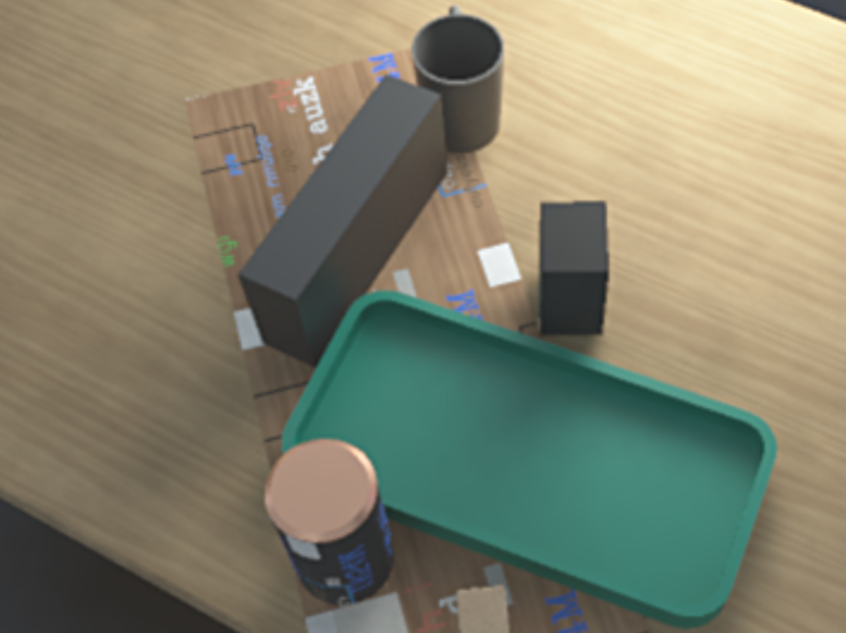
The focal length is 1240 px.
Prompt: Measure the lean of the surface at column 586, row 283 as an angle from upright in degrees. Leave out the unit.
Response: 2

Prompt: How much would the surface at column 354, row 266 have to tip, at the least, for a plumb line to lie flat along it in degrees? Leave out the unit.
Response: 0

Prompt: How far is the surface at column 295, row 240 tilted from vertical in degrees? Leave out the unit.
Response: 90

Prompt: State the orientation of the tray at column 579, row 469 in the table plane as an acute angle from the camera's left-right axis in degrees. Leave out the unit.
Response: 24

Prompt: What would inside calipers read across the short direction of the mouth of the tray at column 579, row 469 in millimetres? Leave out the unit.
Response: 141

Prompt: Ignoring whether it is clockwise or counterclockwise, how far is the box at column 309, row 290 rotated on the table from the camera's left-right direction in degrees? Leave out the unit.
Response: 61

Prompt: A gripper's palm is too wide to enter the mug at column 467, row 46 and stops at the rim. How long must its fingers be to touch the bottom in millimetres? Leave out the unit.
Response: 81

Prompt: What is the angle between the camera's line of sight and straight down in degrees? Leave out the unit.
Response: 32

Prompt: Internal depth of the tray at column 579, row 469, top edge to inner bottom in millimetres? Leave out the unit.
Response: 17

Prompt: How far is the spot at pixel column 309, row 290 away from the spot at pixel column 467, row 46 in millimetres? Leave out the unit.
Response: 268

